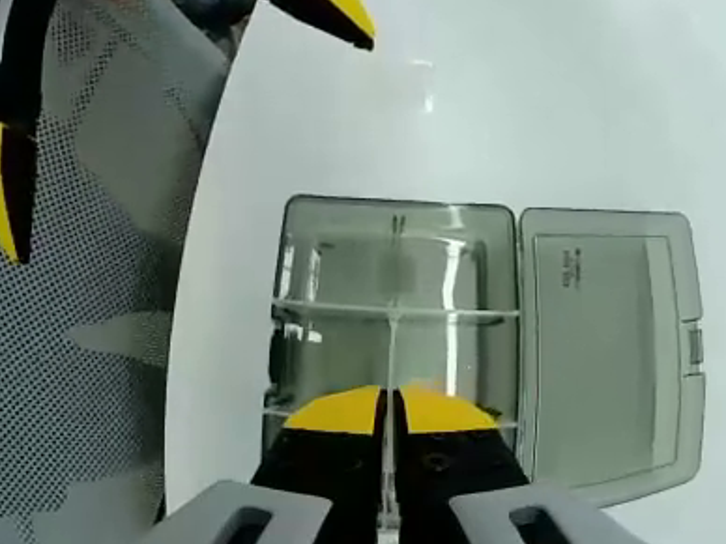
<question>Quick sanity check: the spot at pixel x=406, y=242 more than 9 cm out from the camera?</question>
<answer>yes</answer>
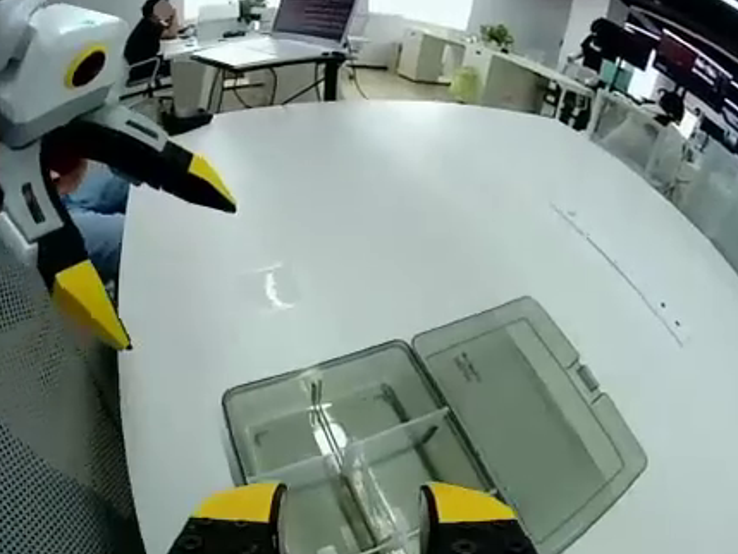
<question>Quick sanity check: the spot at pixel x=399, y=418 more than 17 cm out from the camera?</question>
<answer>yes</answer>
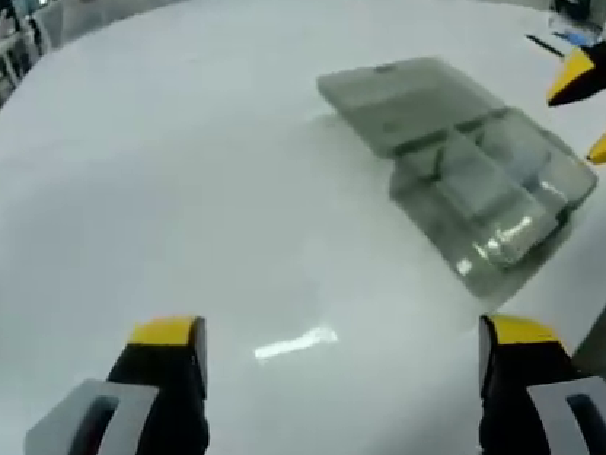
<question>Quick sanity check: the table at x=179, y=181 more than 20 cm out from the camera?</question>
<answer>yes</answer>
